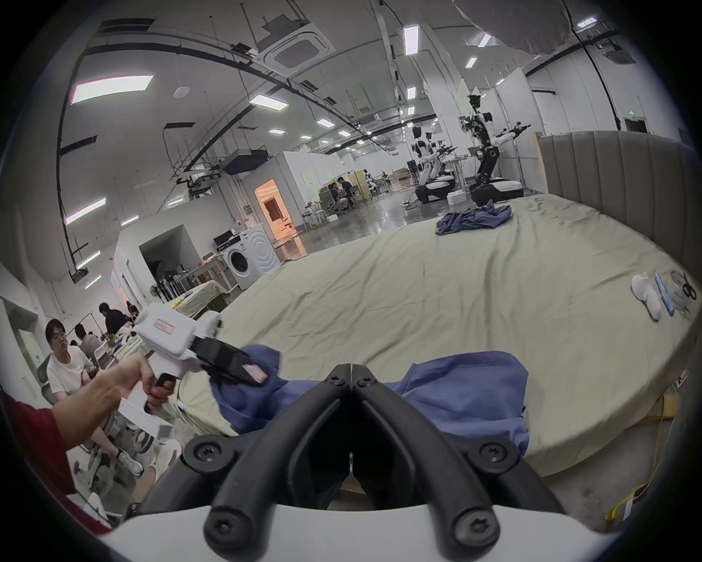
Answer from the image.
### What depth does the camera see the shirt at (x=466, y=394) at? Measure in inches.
7.5 in

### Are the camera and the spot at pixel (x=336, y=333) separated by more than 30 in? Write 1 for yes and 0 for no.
0

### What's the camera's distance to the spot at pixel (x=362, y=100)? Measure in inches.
239.4 in

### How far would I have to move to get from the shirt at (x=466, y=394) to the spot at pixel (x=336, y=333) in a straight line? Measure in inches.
13.5 in

